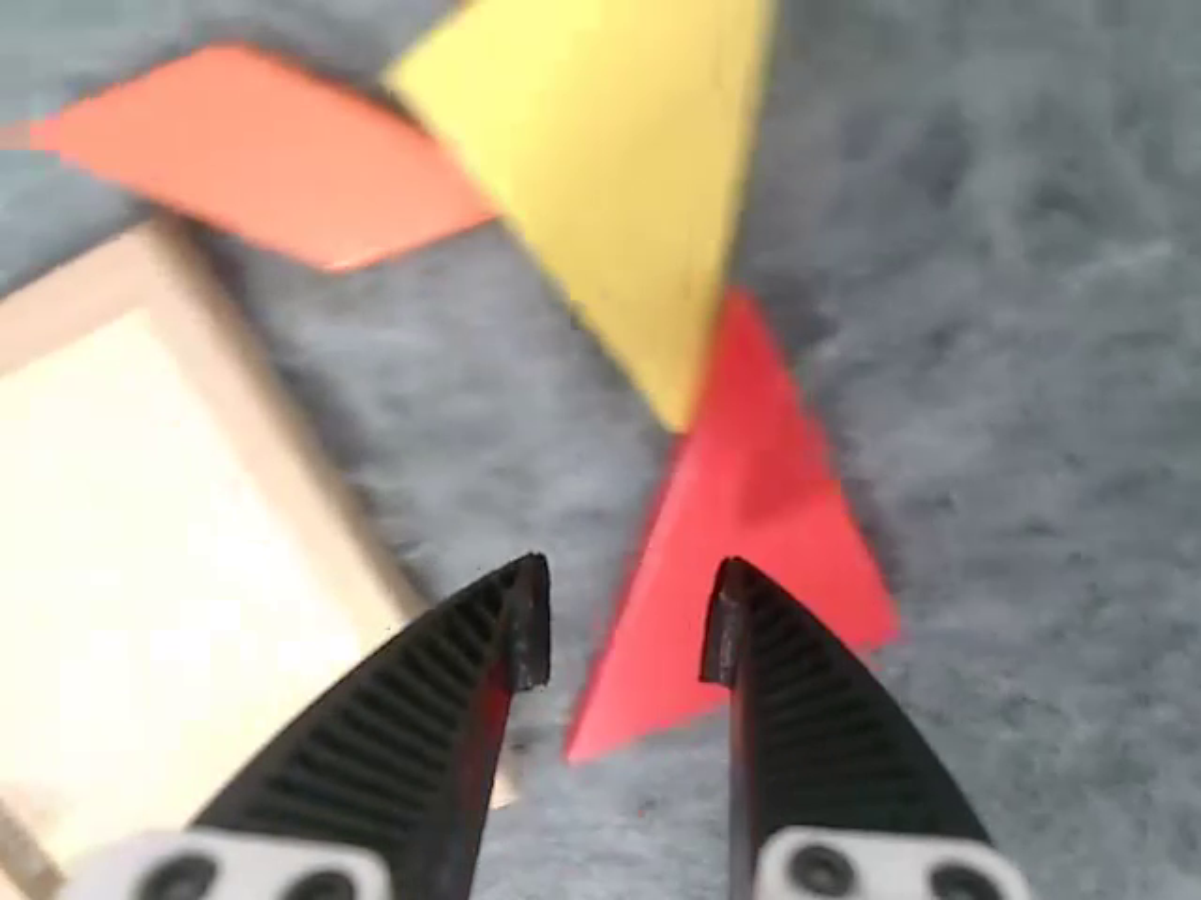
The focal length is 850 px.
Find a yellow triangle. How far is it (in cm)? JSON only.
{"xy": [603, 117], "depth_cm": 12.1}
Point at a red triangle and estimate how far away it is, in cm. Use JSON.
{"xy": [753, 492], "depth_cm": 15.2}
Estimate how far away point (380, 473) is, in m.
0.161
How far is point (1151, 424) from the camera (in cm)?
14.3
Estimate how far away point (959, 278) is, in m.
0.138
